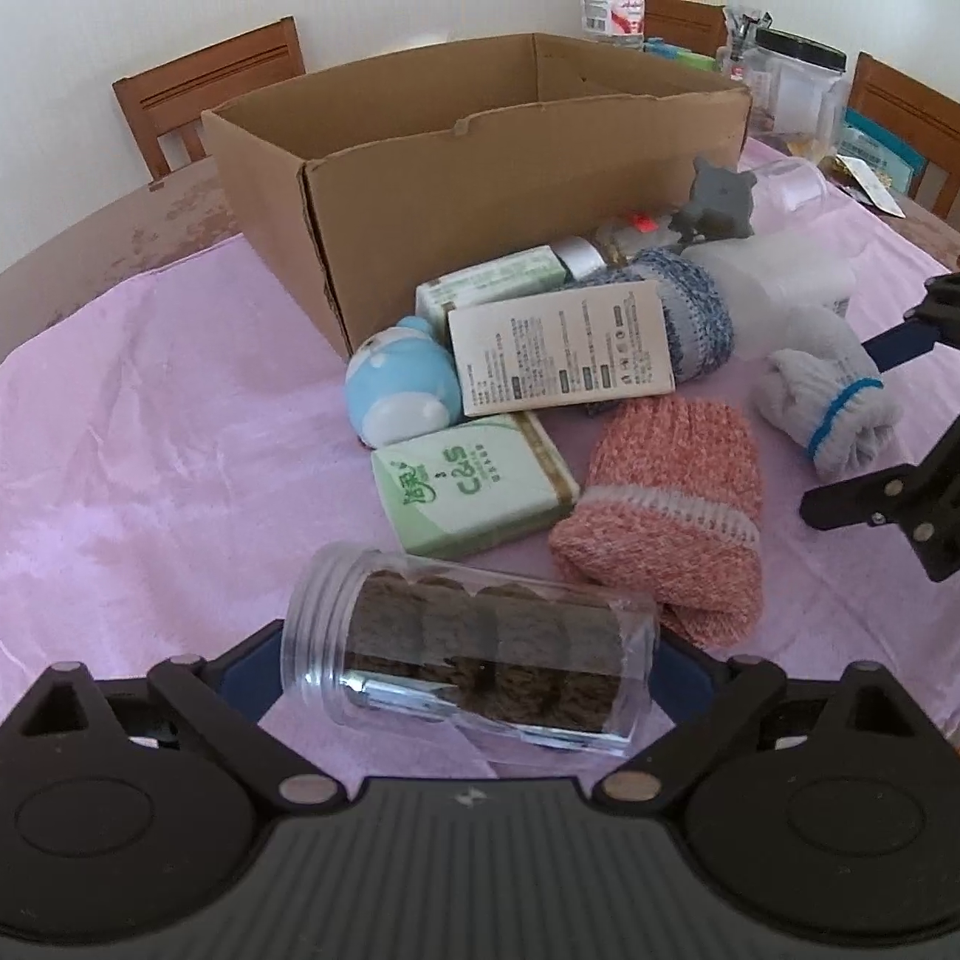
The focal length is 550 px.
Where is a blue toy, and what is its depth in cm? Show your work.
Location: (400, 378)
Endpoints: (346, 396), (453, 364)
Size in the image = sqrt((453 - 346)^2 + (396 - 364)^2) = 112 px
True size: about 4.1 cm
Depth = focal length * true size / size in the image = 550 * 4.1 / 112 = 20.1 cm
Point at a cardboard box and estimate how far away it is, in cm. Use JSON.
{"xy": [384, 174], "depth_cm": 18.2}
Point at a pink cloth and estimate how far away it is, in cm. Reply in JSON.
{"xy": [129, 498], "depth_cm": 21.2}
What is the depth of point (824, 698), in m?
0.078
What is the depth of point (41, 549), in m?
0.199
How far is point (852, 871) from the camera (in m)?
0.036
